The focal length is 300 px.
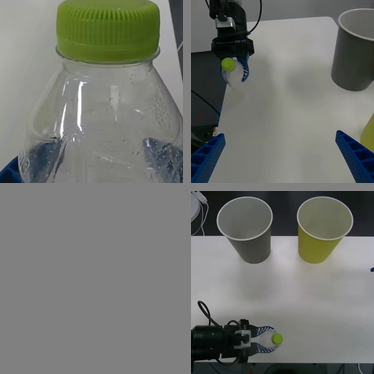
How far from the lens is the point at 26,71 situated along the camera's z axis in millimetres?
367

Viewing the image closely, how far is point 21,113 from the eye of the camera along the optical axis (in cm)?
32.9

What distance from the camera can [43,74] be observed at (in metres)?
0.363

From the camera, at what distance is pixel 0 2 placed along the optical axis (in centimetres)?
45.5

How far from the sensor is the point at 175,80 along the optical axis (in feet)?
1.173

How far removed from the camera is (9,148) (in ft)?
0.997

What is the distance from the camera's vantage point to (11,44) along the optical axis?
1.299 feet

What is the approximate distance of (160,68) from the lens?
369 millimetres
